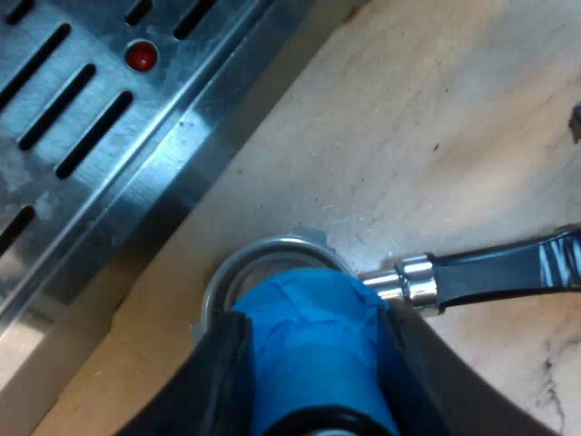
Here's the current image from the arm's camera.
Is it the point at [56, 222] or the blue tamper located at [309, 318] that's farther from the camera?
point at [56, 222]
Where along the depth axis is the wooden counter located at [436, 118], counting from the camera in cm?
25.2
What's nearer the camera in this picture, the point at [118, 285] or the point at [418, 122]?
point at [118, 285]
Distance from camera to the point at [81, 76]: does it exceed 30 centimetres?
No.
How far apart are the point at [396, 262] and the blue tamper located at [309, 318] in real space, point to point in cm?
11.4
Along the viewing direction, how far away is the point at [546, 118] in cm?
25.5
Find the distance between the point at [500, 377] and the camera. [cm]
23.9
